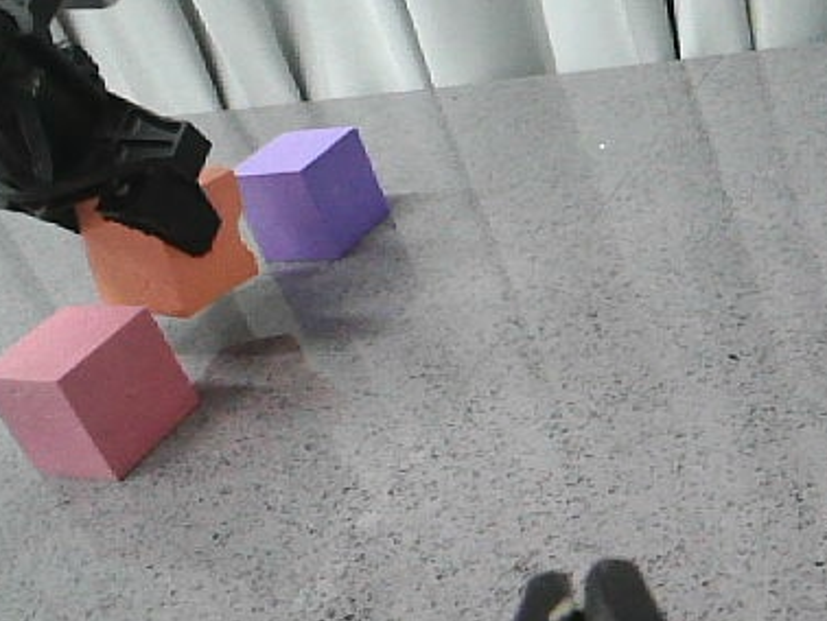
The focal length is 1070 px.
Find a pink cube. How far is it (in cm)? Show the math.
Pixel: (90, 390)
Edge pixels: (20, 444), (165, 340)
Apparent size = √((165 - 20)² + (444 - 340)²) = 178 px
Physical size ≈ 8.2 cm
Depth = focal length × physical size / apparent size = 1070 × 8.2 / 178 = 49.3 cm
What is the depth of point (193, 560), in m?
0.434
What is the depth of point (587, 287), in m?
0.534
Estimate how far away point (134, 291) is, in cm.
55.9
